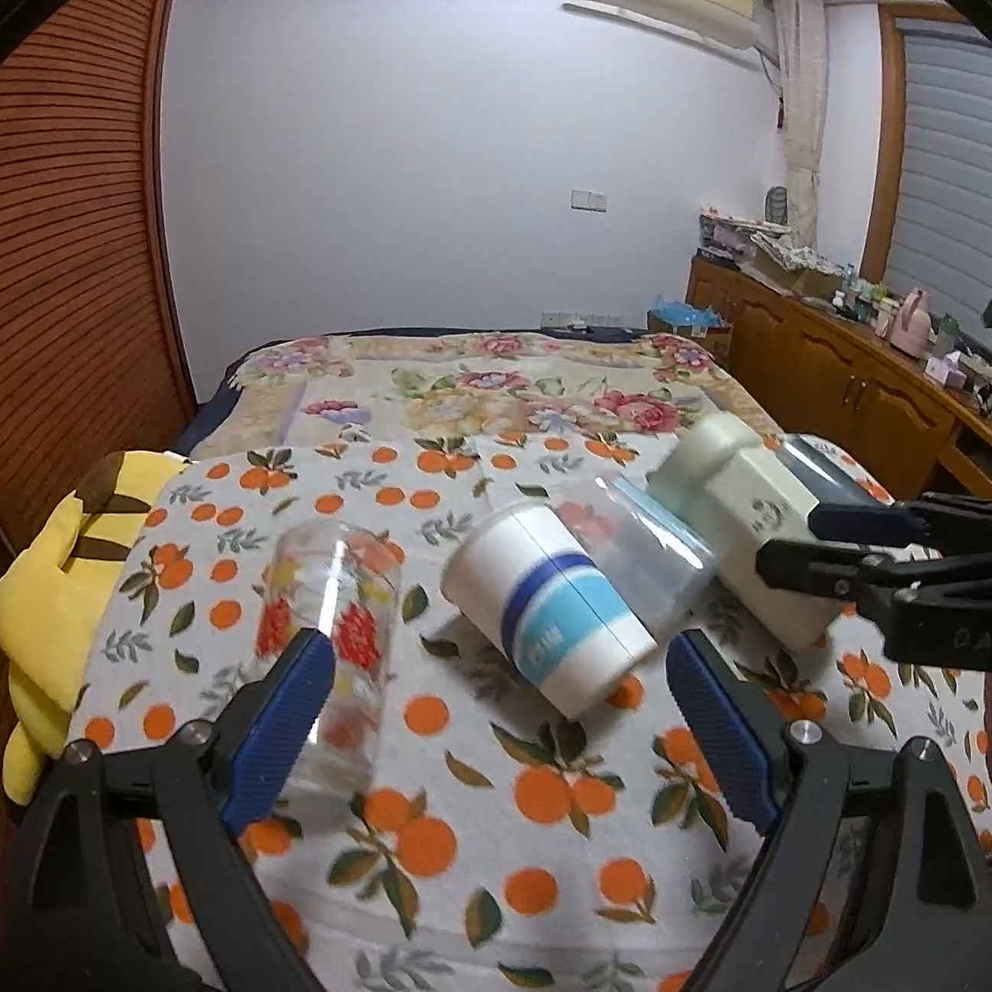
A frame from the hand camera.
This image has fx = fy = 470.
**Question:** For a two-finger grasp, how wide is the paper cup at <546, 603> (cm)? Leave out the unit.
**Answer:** 6

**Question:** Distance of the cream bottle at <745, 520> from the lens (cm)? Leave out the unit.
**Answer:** 23

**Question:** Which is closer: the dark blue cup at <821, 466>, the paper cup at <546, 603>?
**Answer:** paper cup

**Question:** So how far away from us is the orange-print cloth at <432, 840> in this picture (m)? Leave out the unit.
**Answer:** 0.15

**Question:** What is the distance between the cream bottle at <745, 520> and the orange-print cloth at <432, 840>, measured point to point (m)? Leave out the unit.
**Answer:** 0.22

